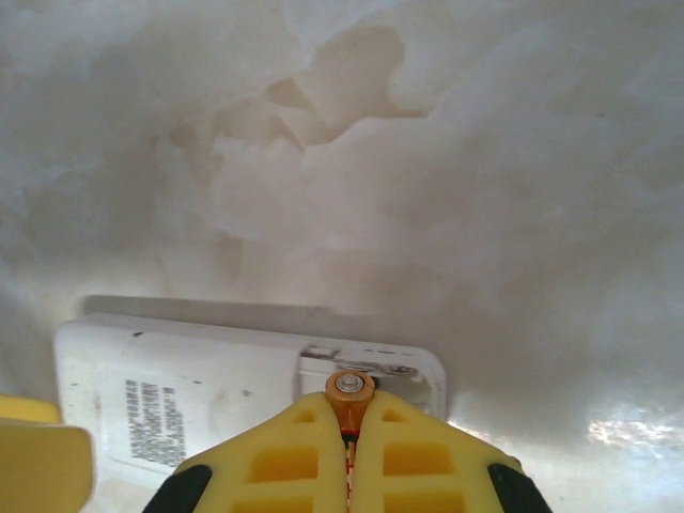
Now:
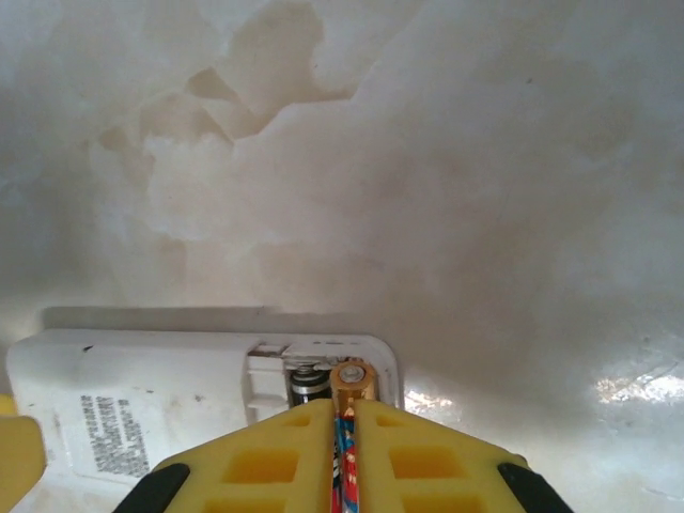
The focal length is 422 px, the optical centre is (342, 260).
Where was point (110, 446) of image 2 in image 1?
[149, 433]
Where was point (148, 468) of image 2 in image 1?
[186, 460]
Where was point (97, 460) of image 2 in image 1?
[133, 445]
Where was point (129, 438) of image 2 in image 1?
[169, 427]
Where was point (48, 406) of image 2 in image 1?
[91, 387]
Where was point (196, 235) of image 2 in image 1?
[255, 235]
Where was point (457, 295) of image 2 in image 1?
[513, 311]
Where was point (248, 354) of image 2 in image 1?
[300, 354]
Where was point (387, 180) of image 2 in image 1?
[454, 196]
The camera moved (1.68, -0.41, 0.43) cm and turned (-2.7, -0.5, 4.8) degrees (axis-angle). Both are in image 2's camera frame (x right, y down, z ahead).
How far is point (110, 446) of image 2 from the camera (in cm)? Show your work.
Match in image 1: (149, 433)
Lens distortion: small
Corrected for the turn = (149, 433) rotated by (2.7, 0.5, -4.8) degrees = (171, 425)
Disparity in x = 171 − 110 = 61 px
Pixels from centre = 171 − 342 = -171 px
Depth = (focal length × move right − pixels from centre × move ahead) / disparity = (422 × 1.68 − (-171) × 0.43) / 61 = (708.96 − (-73.53)) / 61 = 782.49 / 61 = 12.8 cm
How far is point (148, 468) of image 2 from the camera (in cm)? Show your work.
Match in image 1: (186, 460)
Lens distortion: small
Corrected for the turn = (186, 460) rotated by (2.7, 0.5, -4.8) degrees = (209, 447)
Disparity in x = 209 − 148 = 61 px
Pixels from centre = 209 − 342 = -133 px
Depth = (focal length × move right − pixels from centre × move ahead) / disparity = (422 × 1.68 − (-133) × 0.43) / 61 = (708.96 − (-57.19)) / 61 = 766.15 / 61 = 12.6 cm
